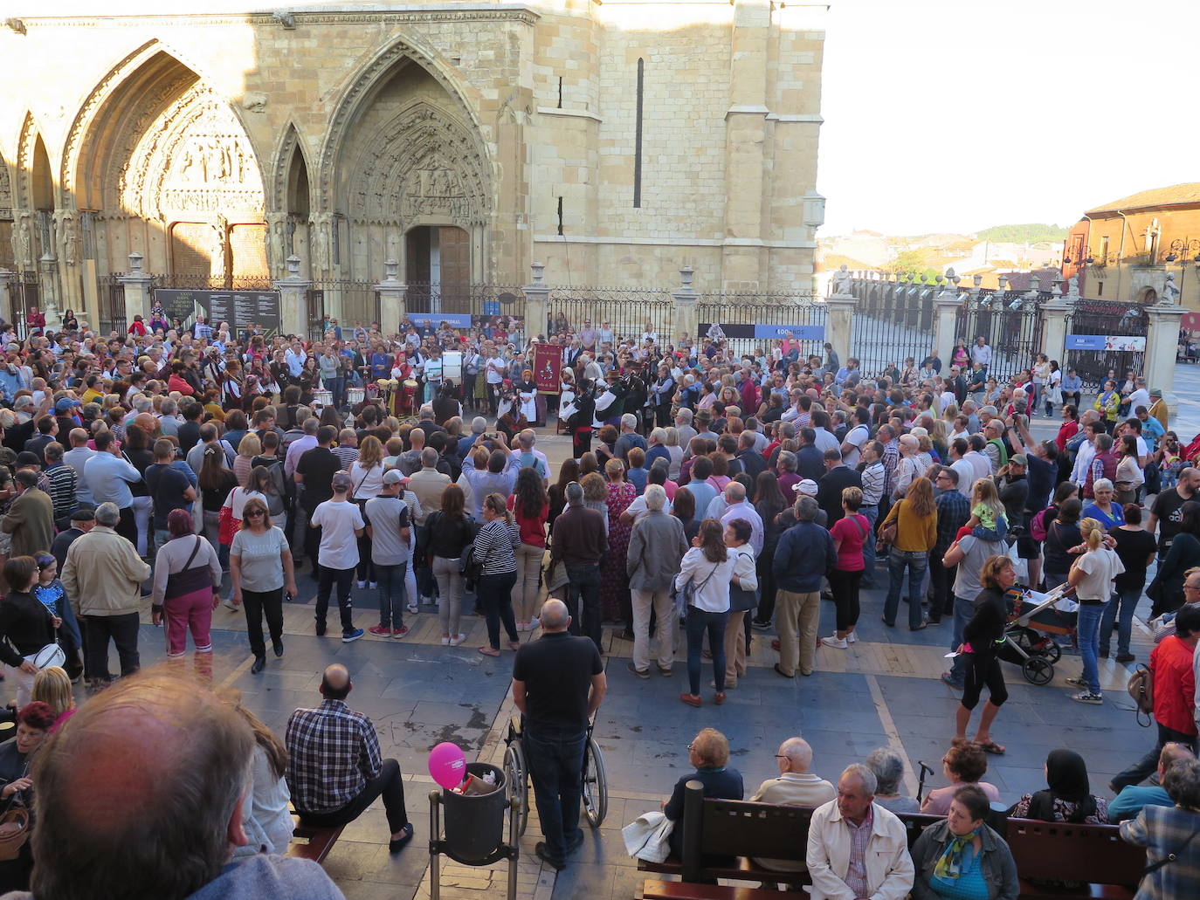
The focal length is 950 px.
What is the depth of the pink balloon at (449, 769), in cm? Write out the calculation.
Edges: (447, 741), (447, 790)
Actual size ≈ 22.7 cm
Size in pixels = 790 − 741 = 49 px
Depth = focal length × actual size / size in pixels = 950 × 22.7 / 49 = 440.1 cm
